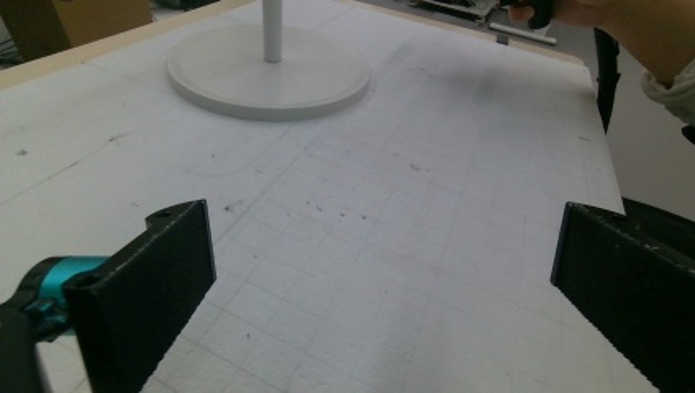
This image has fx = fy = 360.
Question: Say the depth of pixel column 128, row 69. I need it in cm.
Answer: 35.0 cm

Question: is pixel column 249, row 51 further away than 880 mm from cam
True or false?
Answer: false

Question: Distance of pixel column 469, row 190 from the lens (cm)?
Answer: 27.7 cm

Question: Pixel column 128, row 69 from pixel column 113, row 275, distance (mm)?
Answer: 366 mm

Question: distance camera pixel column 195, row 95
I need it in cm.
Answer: 31.0 cm

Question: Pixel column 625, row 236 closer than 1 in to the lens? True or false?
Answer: false

